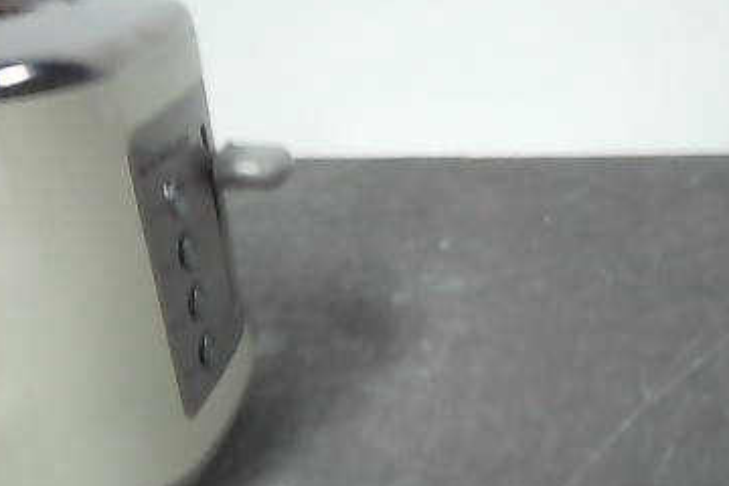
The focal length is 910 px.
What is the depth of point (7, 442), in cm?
31.3
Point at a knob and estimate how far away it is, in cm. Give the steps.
Pixel: (250, 163)
Edge pixels: (215, 164), (292, 168)
Apparent size = sqrt((292 - 215)^2 + (168 - 164)^2) = 77 px
True size ≈ 3.0 cm
Distance from the camera = focal length * true size / apparent size = 910 * 3.0 / 77 = 35.5 cm
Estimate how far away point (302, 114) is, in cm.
75.8
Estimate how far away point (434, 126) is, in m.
0.75
